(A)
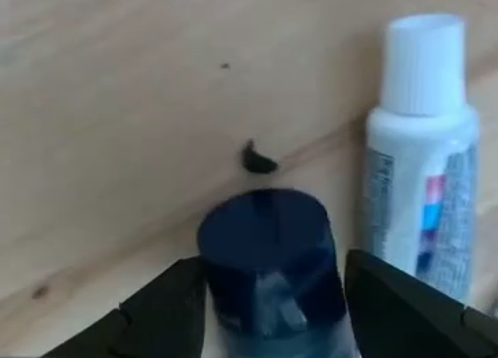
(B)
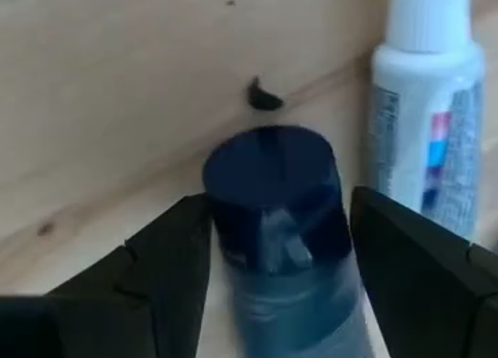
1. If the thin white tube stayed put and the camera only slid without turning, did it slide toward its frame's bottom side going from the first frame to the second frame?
yes
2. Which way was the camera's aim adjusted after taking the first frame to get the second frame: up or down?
down
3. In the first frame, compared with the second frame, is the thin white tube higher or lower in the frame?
lower
